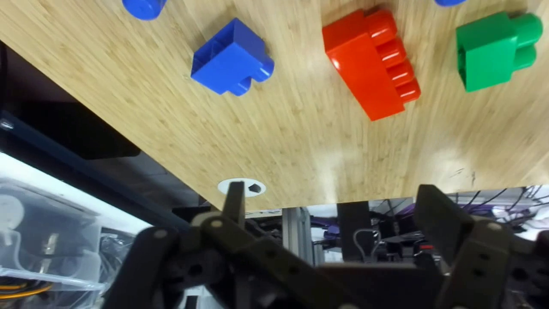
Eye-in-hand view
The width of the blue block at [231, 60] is 69 mm.
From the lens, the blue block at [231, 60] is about 280 mm away.
